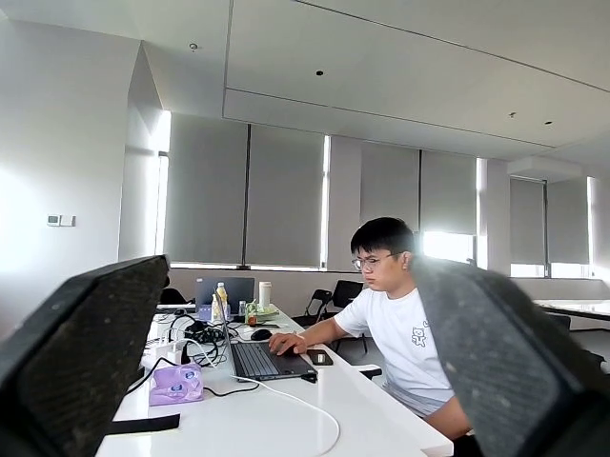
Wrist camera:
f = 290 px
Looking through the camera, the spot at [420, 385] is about 909 mm away.
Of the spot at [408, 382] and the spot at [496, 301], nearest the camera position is the spot at [496, 301].
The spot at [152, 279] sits 85 mm from the camera.
